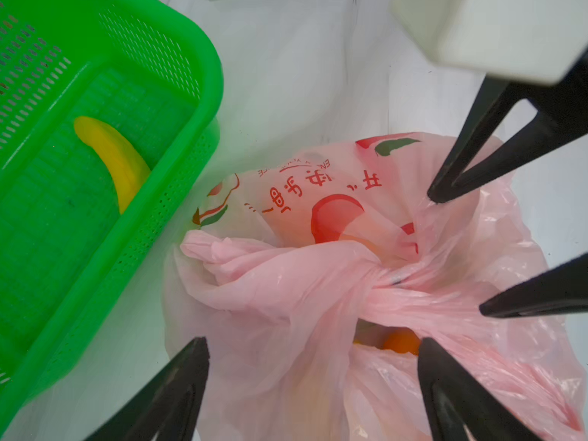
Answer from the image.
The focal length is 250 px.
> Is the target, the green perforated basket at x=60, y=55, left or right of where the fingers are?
Left, that's it.
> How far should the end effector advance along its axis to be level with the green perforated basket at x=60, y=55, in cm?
Roughly 27.1 centimetres ahead of the tips.
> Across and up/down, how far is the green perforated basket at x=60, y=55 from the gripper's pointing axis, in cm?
It's 28.1 centimetres left and 10.4 centimetres up in the gripper's frame.
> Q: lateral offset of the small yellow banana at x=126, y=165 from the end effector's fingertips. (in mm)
184 millimetres left, roughly.
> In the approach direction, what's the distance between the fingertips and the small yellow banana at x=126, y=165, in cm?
Around 18.6 centimetres to go.
